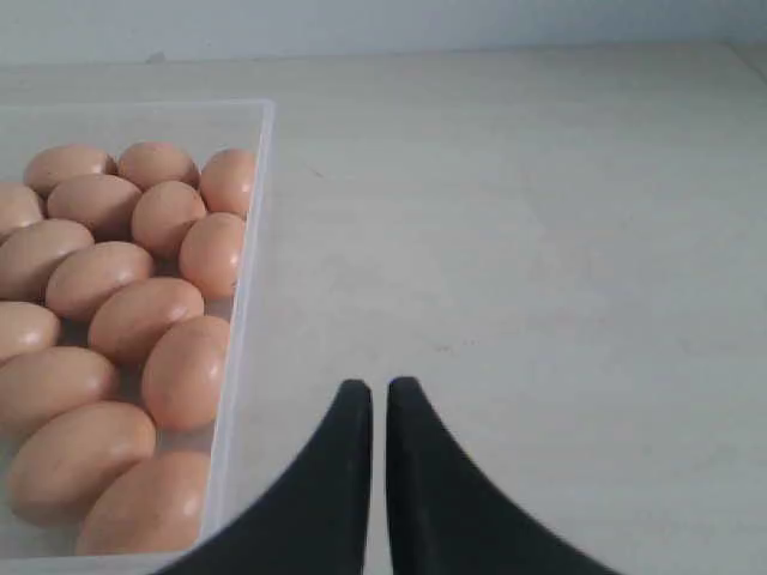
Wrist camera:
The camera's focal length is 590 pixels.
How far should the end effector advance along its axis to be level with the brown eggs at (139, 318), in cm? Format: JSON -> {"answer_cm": 16.3}
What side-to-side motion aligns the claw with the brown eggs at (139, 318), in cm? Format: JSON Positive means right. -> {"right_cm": -11.6}
